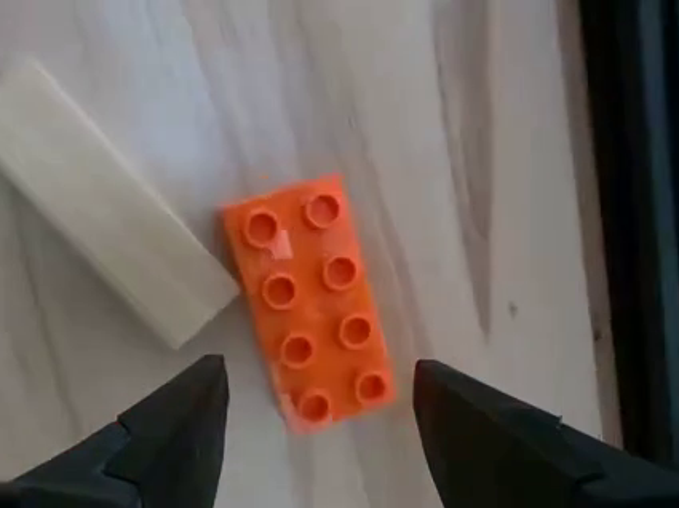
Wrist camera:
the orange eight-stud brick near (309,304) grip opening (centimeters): 3
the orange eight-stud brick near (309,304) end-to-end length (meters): 0.06
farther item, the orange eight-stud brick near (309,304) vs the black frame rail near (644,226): black frame rail
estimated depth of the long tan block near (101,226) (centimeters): 13
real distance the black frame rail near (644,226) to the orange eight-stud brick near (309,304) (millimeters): 115
